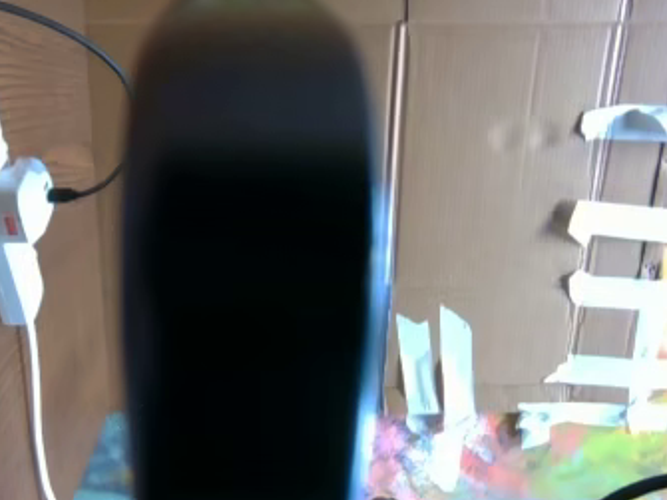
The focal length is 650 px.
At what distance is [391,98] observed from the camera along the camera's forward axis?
0.963m

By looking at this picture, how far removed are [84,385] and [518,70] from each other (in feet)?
2.436

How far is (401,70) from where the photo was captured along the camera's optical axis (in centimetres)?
95.4

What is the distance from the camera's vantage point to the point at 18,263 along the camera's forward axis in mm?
511

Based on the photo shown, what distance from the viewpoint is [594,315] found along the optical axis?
1.101 metres

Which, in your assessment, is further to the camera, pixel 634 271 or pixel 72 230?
pixel 634 271

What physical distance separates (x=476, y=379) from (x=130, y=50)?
0.749 m

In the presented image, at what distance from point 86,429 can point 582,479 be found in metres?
0.860

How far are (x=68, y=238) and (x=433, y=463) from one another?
73.0 cm

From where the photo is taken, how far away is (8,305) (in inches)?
20.54

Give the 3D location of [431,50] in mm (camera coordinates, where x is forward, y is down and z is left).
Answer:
(953, -279, -132)

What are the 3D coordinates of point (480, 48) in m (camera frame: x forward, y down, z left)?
(0.962, -0.281, -0.201)

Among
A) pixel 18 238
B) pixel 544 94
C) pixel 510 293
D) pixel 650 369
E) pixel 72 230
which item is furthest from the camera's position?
pixel 650 369

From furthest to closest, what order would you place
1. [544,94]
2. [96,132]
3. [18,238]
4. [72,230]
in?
[544,94] > [96,132] > [72,230] > [18,238]

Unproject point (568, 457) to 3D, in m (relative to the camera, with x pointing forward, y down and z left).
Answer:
(1.168, 0.359, -0.400)

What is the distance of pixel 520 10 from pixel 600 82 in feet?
0.517

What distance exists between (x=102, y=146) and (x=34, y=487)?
19.62 inches

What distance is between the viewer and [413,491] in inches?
44.89

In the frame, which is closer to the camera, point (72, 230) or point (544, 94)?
point (72, 230)

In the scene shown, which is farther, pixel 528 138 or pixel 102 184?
pixel 528 138

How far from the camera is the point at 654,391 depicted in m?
1.156

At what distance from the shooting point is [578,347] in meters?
1.113

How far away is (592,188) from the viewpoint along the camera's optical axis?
104.1 centimetres
